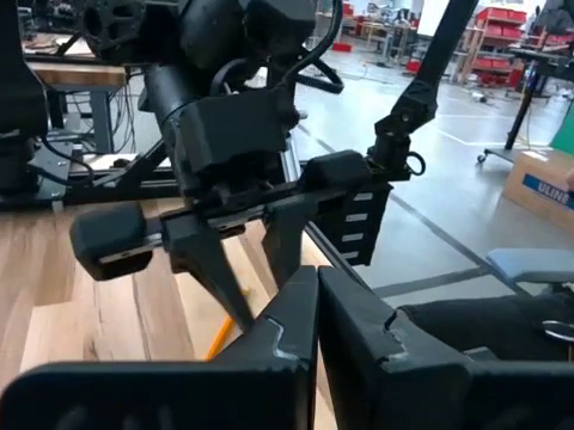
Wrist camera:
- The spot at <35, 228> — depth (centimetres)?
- Its depth is about 47.7 centimetres.
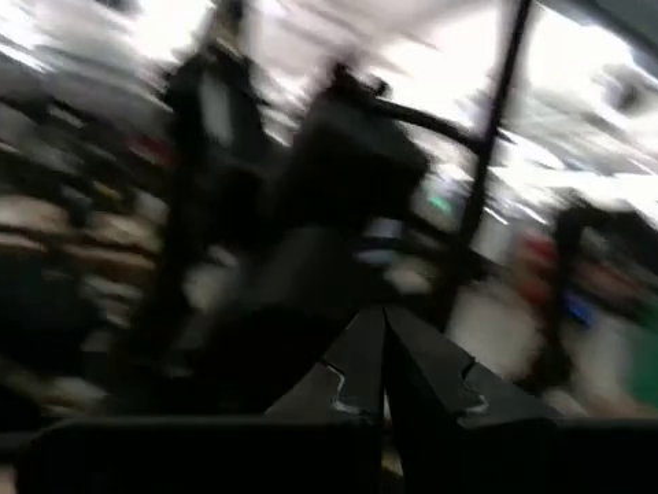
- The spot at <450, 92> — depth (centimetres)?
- Its depth is about 363.1 centimetres.
